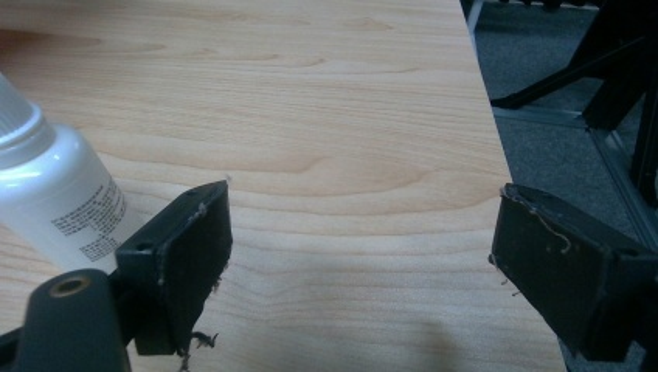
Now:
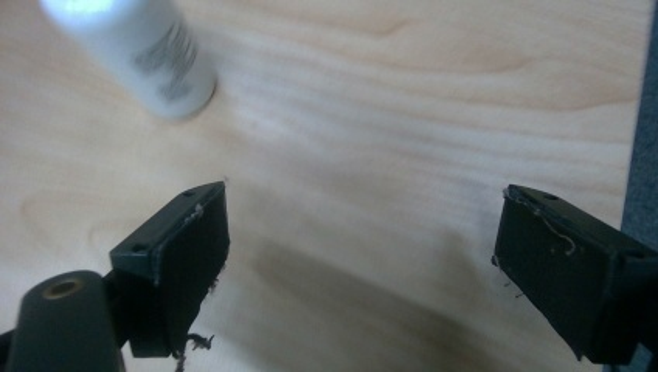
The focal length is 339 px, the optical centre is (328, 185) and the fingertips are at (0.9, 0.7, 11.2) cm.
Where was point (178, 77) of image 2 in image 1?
[104, 236]
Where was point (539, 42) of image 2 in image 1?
[428, 160]
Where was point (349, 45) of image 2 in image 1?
[273, 185]
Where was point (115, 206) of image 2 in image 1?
out of view
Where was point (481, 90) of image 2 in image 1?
[395, 203]
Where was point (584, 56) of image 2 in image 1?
[464, 165]
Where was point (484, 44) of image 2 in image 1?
[386, 167]
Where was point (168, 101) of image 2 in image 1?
[91, 263]
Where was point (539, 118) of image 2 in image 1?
[447, 217]
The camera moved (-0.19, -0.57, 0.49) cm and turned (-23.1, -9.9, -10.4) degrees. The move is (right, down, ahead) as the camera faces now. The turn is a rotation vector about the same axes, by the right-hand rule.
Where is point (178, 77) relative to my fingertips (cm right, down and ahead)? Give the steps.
Match in image 1: (104, 236)
Lens distortion: small, but the shift is too small to rely on once the turn is undone
Estimated depth ≈ 11.4 cm
Right of the camera = (x - centre x) · depth / focal length = (178 - 328) · 11.4 / 339 = -5.0 cm
Down from the camera = (y - centre y) · depth / focal length = (77 - 185) · 11.4 / 339 = -3.6 cm
Offset = (right, down, depth) - fingertips = (-5.0, -3.6, 11.4) - (0.9, 0.7, 11.2) = (-5.9, -4.3, 0.2) cm
Between the fingers? no
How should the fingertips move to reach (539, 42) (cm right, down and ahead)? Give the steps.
Match in image 1: (428, 160)
Lens distortion: small, but the shift is too small to rely on once the turn is undone
Estimated depth ≈ 13.8 cm
Right of the camera = (x - centre x) · depth / focal length = (539 - 328) · 13.8 / 339 = 8.6 cm
Down from the camera = (y - centre y) · depth / focal length = (42 - 185) · 13.8 / 339 = -5.8 cm
Offset = (right, down, depth) - fingertips = (8.6, -5.8, 13.8) - (0.9, 0.7, 11.2) = (7.7, -6.5, 2.6) cm
Between the fingers? no
